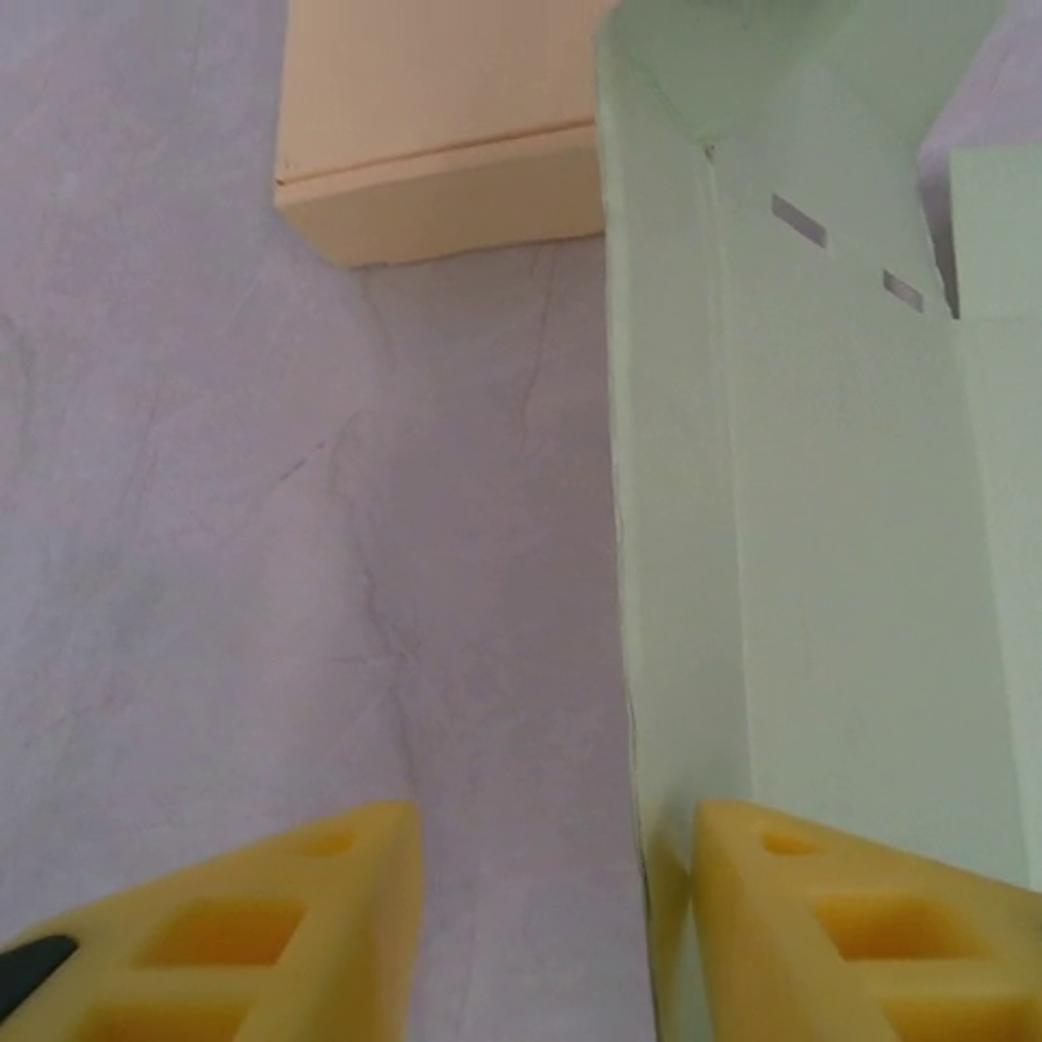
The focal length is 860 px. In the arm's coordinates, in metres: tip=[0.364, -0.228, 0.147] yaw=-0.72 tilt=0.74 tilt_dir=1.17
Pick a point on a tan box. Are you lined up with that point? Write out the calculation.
Tan box: pixel (437, 120)
Where the gripper would land, going straight down: (692, 780)
Error right in the image ≈ -0.051 m
Error up in the image ≈ 0.166 m
Image right, in the arm's axes = (cos(yaw), sin(yaw)) = (cos(-0.72), sin(-0.72)) = (0.752, -0.659)
Image up, in the arm's axes = (-sin(yaw), cos(yaw)) = (0.659, 0.752)
Move = error right · image right + error up · image up = -0.051 · (0.752, -0.659) + 0.166 · (0.659, 0.752) = (0.071, 0.158) m
Goal = tip + move = (0.364, -0.228) + (0.071, 0.158) = (0.435, -0.070) m
Length of the move = √(0.071² + 0.158²) = 0.173 m
Lined up (within 0.02 m)? 0.173 ≥ 0.02, so no
